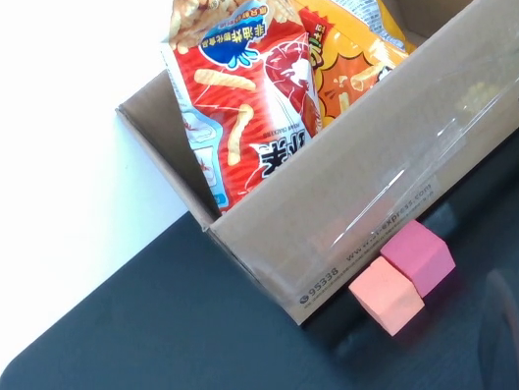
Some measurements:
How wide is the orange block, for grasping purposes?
5.0 centimeters.
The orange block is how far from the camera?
43.9 centimeters.
